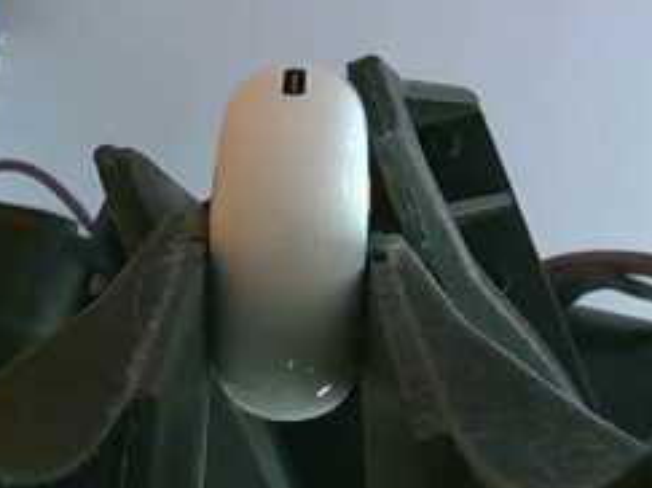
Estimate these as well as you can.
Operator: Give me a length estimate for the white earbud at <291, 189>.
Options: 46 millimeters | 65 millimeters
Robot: 46 millimeters
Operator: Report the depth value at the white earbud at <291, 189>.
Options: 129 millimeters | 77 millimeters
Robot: 129 millimeters
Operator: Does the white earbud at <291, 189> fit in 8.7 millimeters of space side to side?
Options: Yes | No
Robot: No
